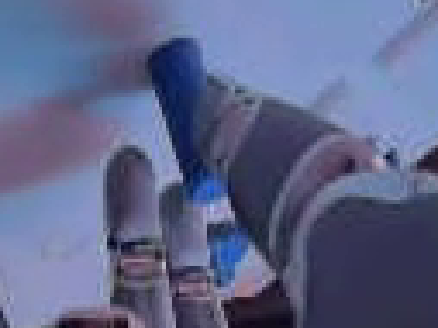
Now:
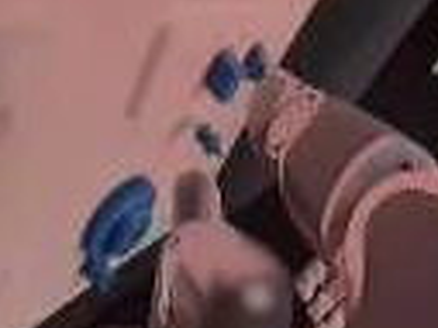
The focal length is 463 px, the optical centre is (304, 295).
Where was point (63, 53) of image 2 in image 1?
[265, 40]
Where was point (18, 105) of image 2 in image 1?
hidden
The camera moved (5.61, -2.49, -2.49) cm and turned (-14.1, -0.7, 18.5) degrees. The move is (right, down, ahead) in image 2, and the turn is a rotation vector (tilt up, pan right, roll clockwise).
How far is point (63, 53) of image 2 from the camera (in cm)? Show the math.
Same point in image 1: (265, 40)
Lens distortion: too large to triangulate
Estimated depth ~ 16.4 cm
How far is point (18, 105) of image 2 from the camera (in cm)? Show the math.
Same point in image 1: hidden, so can't triangulate
Estimated depth ~ 16.2 cm
